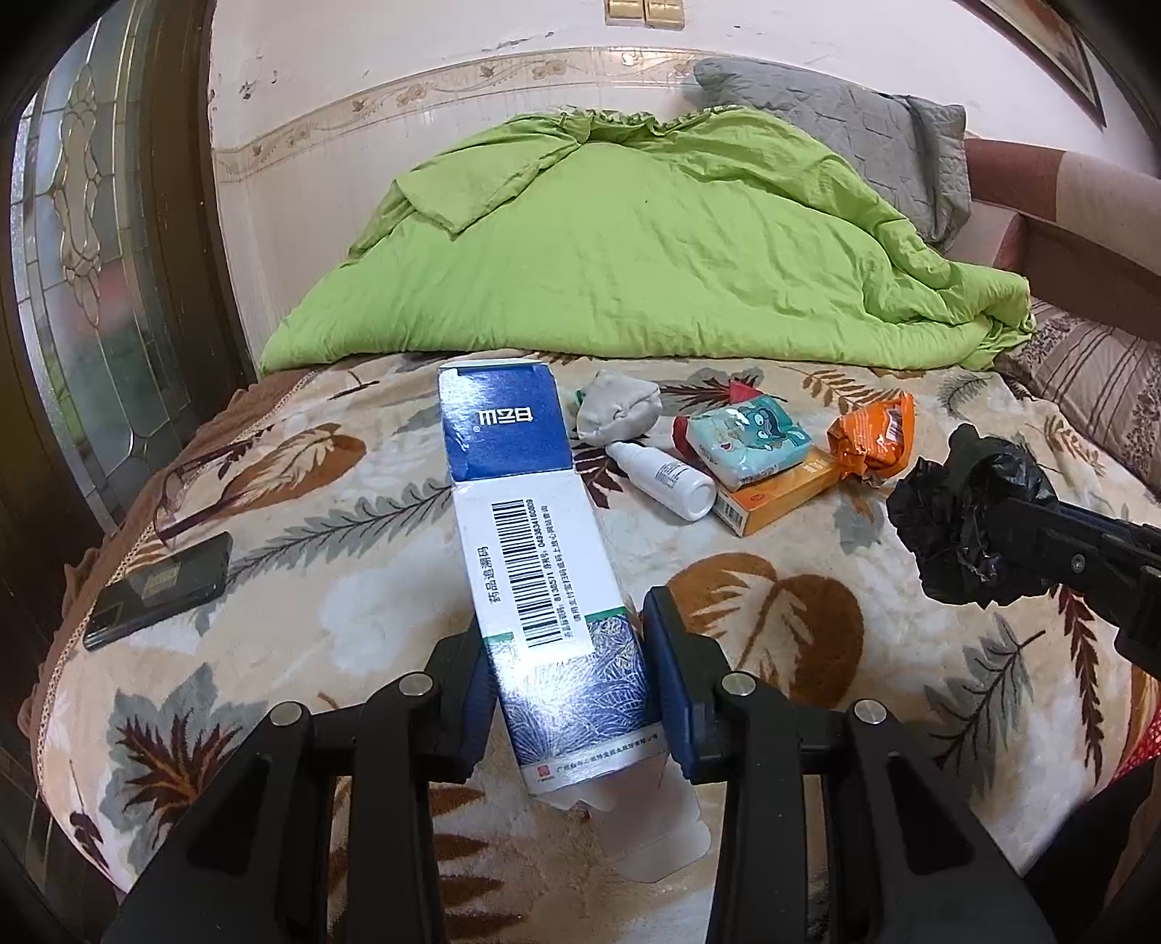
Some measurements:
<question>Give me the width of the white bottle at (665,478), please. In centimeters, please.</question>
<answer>Something like 2.8 cm.</answer>
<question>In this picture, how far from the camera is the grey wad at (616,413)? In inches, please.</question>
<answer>Roughly 12.2 in from the viewpoint.</answer>
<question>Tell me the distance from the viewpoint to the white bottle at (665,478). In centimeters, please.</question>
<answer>26.6 cm from the camera.</answer>
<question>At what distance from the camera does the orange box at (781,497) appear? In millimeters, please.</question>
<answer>The depth is 253 mm.</answer>
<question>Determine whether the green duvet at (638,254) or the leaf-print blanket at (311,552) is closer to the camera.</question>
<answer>That's the leaf-print blanket.</answer>
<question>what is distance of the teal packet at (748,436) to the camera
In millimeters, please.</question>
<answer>261 mm, roughly.</answer>
